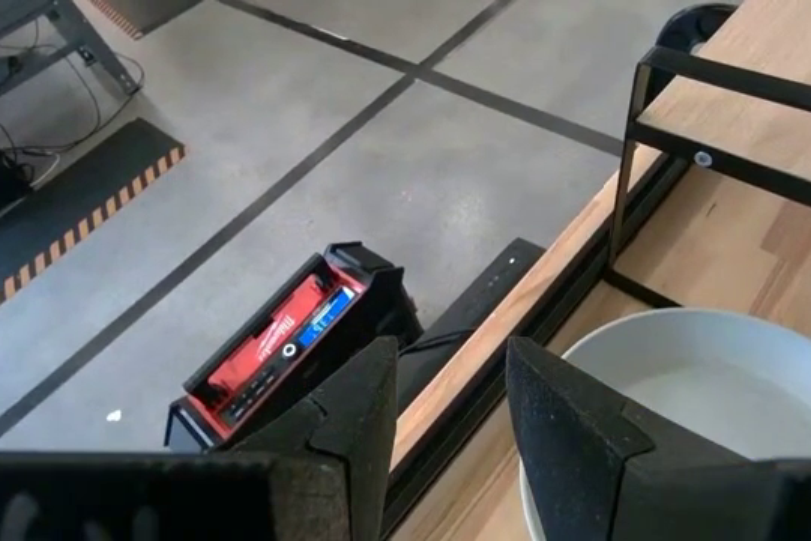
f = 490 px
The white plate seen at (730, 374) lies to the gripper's right.
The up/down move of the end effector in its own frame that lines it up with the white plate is 9.9 cm down.
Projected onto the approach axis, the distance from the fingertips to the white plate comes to 15.4 cm.
